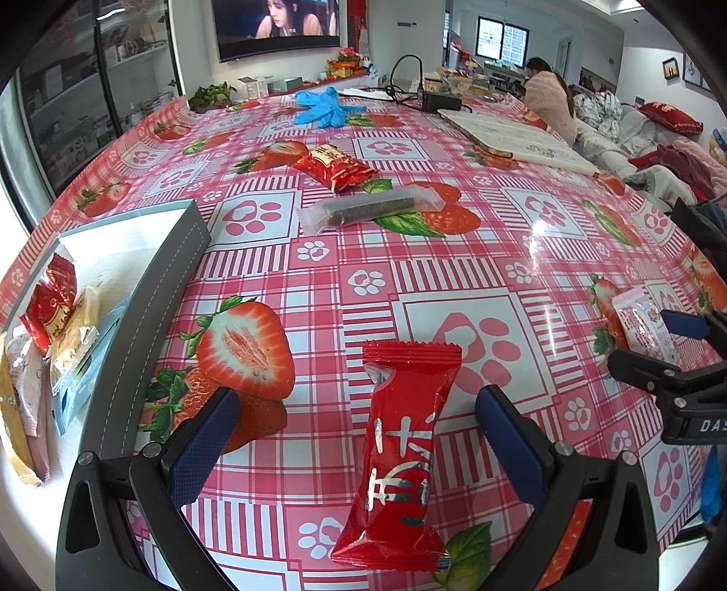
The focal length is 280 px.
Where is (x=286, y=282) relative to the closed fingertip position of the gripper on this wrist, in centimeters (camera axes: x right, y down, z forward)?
(-3.8, -5.0, 1.9)

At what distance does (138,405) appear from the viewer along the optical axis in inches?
3.92

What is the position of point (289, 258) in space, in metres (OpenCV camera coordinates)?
(-0.040, -0.031, 0.161)

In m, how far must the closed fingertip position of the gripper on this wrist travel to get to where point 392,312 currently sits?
0.039

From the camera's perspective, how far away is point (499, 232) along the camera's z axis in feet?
0.583

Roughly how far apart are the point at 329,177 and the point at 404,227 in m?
0.068

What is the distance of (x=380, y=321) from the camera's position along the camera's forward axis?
13.5 centimetres

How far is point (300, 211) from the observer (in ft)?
0.591

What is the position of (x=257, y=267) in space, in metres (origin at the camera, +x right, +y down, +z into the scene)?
(-0.059, -0.025, 0.157)

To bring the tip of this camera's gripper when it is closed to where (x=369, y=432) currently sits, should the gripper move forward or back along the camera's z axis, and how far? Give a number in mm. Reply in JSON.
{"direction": "back", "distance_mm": 41}

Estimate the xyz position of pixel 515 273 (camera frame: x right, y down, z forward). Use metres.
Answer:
(0.099, -0.023, 0.154)

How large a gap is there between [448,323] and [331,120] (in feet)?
1.072

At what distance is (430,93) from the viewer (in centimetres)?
36.2

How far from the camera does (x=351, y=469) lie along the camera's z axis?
0.095 metres

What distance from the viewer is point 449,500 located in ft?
0.281

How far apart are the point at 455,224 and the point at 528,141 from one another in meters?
0.301

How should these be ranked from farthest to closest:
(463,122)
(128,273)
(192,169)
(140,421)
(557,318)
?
(463,122), (192,169), (128,273), (557,318), (140,421)

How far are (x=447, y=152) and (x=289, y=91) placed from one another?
2.399 metres

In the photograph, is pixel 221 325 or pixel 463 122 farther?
pixel 463 122

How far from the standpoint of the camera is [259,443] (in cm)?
10.0

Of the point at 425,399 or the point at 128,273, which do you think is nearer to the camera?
the point at 425,399

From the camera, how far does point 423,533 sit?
64 millimetres

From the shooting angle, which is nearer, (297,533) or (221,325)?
(297,533)

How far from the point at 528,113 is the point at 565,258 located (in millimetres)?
529

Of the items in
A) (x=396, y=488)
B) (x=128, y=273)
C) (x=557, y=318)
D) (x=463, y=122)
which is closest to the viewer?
(x=396, y=488)

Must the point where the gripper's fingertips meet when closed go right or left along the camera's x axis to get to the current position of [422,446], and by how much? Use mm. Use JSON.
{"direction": "right", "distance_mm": 21}

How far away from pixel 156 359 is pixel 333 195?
0.167 m
